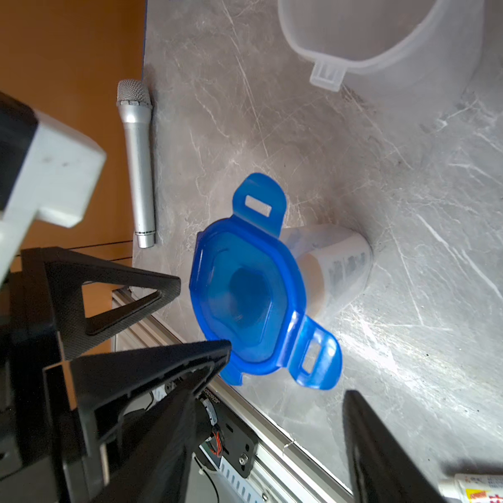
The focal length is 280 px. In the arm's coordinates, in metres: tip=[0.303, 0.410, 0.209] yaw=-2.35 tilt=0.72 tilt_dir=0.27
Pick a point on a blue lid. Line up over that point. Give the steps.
Blue lid: at (248, 289)
Where the gripper would land: (329, 352)
Error right in the image: about -0.047 m
Error up in the image: about 0.021 m
Image right, in the arm's axes = (cos(yaw), sin(yaw)) = (cos(-2.35), sin(-2.35)) = (-0.703, -0.711)
Image up, in the arm's axes = (-sin(yaw), cos(yaw)) = (0.711, -0.703)
Move = error right * image right + error up * image up = -0.047 * (-0.703, -0.711) + 0.021 * (0.711, -0.703) = (0.048, 0.019) m
Goal = tip + move = (0.303, 0.410) + (0.048, 0.019) = (0.351, 0.429) m
Length of the move = sqrt(0.048^2 + 0.019^2) = 0.052 m
Already lined up (within 0.02 m)? 0.052 >= 0.02, so no
